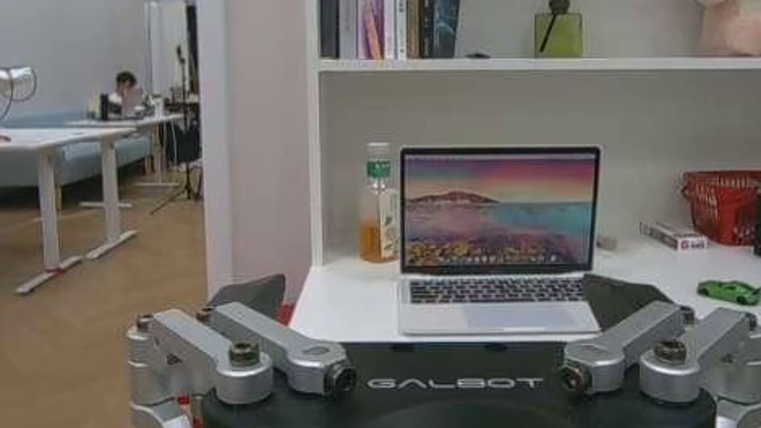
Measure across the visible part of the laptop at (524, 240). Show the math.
Real size ≈ 29.4 cm
Endpoints: (402, 240), (593, 240)
Size in pixels = 593 - 402 = 191 px
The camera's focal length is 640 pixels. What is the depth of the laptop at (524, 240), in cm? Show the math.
Depth = focal length × real size / size in pixels = 640 × 29.4 / 191 = 98.5 cm
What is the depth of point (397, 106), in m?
1.29
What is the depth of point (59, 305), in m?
2.94
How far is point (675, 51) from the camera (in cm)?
129.4
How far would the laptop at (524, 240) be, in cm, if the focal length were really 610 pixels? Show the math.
Depth = focal length × real size / size in pixels = 610 × 29.4 / 191 = 93.9 cm
